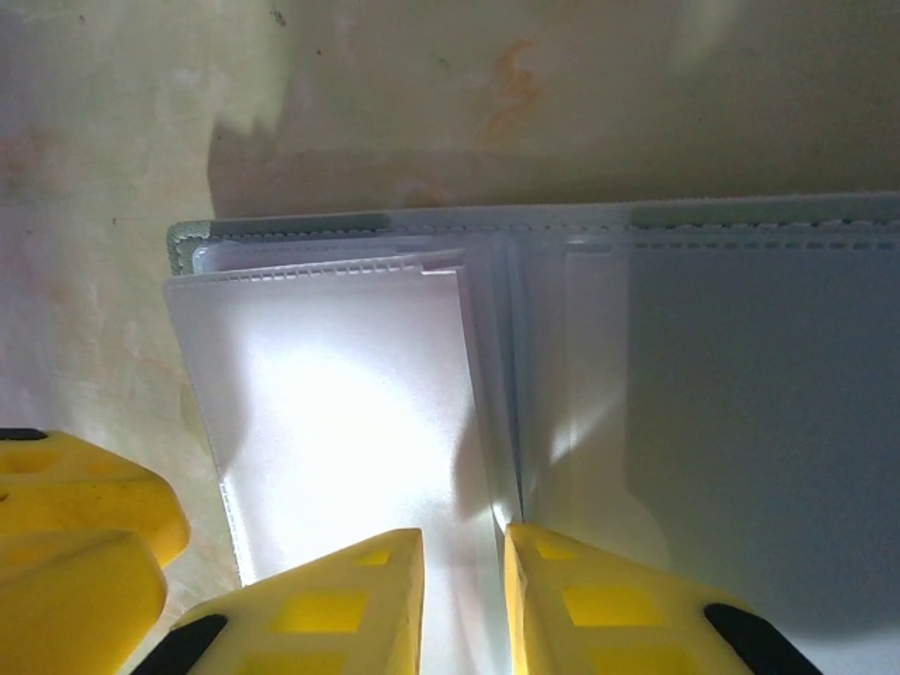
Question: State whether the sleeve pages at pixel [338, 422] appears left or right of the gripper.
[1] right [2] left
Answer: 2

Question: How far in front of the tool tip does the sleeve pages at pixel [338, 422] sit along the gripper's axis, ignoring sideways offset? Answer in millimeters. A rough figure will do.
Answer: 18 mm

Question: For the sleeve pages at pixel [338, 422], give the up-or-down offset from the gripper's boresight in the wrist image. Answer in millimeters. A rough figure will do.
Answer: Up 14 mm

